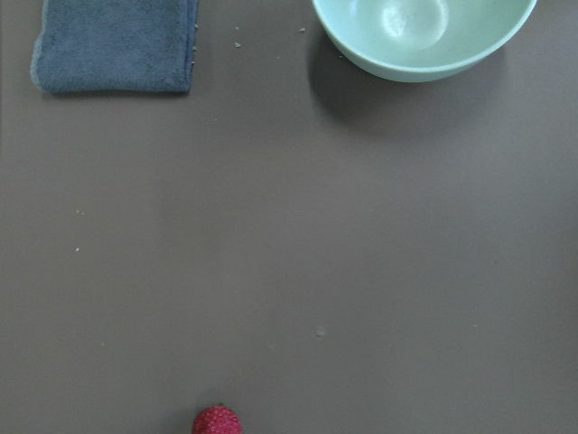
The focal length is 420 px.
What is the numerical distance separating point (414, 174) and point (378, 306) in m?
0.093

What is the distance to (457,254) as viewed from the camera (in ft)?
0.908

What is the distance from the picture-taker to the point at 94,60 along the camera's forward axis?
0.313 meters

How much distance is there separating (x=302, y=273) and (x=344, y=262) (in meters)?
0.030

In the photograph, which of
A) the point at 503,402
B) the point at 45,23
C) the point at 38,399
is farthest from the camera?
the point at 45,23

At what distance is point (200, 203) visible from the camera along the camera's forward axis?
0.997 feet

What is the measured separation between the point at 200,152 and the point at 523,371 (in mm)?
263

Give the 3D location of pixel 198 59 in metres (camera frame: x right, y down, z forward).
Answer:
(-0.070, -0.119, 0.317)

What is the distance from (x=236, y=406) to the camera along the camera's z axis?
28.5cm

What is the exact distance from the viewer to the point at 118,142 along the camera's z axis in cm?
31.8

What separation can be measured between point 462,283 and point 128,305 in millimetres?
233

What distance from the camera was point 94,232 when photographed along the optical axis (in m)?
0.313

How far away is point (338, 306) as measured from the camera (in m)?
0.283

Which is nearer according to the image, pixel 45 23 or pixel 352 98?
pixel 352 98

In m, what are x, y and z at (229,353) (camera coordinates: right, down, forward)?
(-0.042, 0.095, 0.290)

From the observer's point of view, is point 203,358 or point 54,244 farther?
point 54,244

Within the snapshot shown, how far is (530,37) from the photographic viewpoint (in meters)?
0.285

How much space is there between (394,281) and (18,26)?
0.360 metres

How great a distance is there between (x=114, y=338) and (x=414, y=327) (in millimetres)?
212

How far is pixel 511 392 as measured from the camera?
26.3 centimetres

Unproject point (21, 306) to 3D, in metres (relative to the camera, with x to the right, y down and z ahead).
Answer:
(-0.203, 0.068, 0.314)

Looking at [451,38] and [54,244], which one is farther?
[54,244]

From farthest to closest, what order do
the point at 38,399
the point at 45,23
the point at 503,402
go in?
the point at 45,23 > the point at 38,399 > the point at 503,402
